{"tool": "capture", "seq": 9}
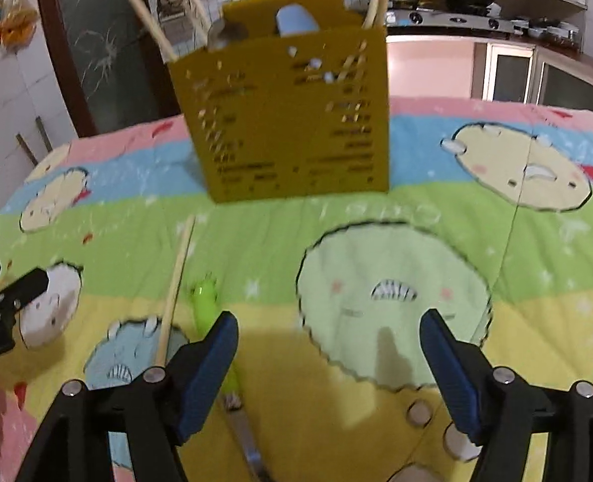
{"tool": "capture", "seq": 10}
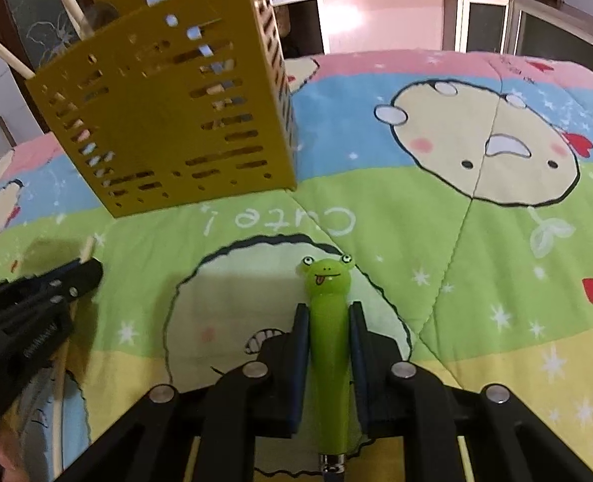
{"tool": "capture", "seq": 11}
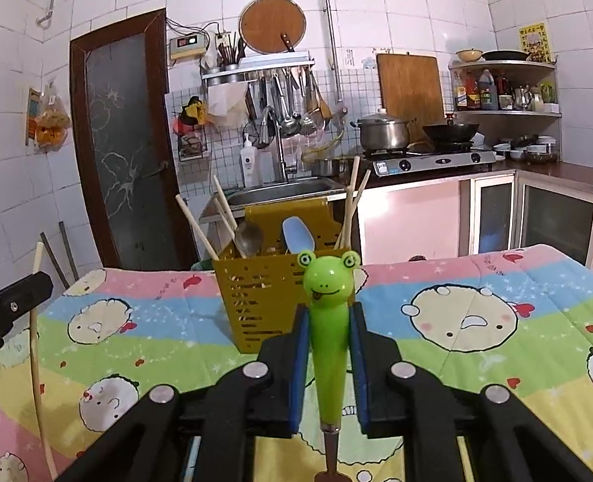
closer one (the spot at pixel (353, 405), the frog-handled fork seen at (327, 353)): The frog-handled fork seen at (327, 353)
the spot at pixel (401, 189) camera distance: 126.3 cm
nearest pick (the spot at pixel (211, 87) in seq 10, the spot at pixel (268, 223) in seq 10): The spot at pixel (211, 87) in seq 10
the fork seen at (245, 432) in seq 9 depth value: 12.6 cm
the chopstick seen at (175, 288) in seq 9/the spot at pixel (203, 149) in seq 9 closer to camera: The chopstick seen at (175, 288) in seq 9
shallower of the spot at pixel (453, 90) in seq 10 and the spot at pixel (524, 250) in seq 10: The spot at pixel (524, 250) in seq 10
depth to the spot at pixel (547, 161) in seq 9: 21.8 cm
